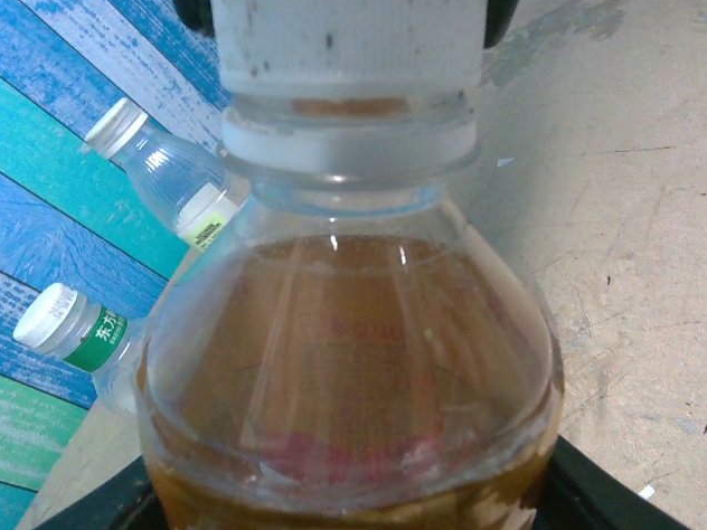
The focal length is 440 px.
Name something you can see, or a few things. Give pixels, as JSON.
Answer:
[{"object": "amber bottle", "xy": [347, 377]}]

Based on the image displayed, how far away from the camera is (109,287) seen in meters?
0.570

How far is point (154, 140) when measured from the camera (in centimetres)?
28.9

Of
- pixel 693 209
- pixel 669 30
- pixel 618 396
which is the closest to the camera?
pixel 618 396

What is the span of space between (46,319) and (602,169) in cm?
34.5

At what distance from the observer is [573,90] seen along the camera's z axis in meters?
0.334

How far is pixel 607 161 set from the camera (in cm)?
27.3

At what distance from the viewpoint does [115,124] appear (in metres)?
0.272

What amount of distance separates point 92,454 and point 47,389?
0.381 feet

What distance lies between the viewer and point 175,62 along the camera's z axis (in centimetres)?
67.1

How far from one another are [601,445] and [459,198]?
0.668 feet

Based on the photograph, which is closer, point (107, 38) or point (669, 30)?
point (669, 30)

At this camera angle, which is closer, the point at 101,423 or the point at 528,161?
the point at 528,161

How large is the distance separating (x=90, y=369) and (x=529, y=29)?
1.560 feet

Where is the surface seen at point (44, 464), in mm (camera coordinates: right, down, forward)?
(-354, 229, 498)

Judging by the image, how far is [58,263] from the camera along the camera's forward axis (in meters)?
0.532

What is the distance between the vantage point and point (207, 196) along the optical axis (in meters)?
0.304

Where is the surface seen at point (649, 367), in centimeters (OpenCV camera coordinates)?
(13.3, 4.6, 19.3)
